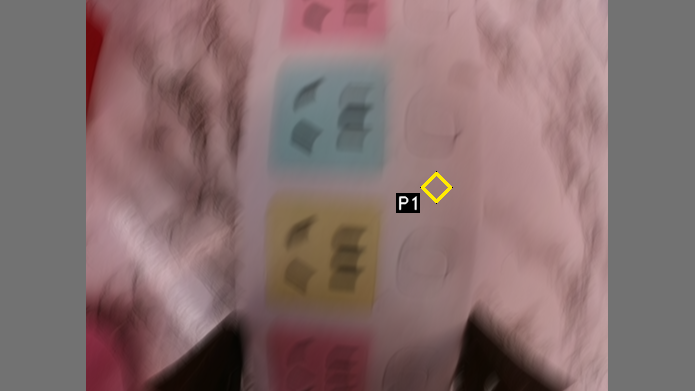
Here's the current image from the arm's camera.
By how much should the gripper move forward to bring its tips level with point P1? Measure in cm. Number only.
0.9
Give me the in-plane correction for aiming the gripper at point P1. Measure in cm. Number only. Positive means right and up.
[2.7, 5.5]
